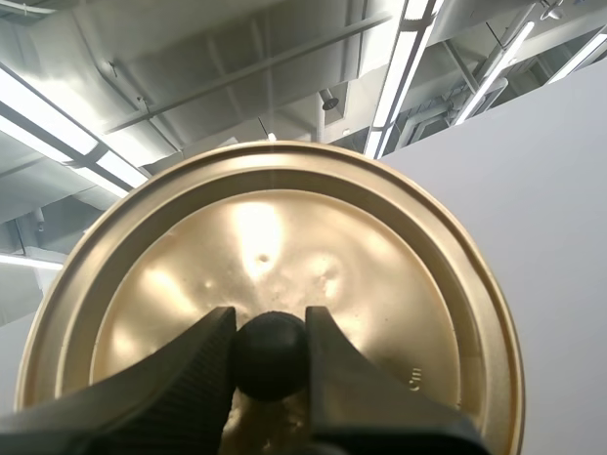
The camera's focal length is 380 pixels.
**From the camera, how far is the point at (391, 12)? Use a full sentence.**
In camera coordinates, the point at (391, 12) has a depth of 5.7 ft.

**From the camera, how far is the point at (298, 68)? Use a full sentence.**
In camera coordinates, the point at (298, 68) has a depth of 6.2 ft.

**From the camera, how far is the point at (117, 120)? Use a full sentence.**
In camera coordinates, the point at (117, 120) has a depth of 6.0 ft.

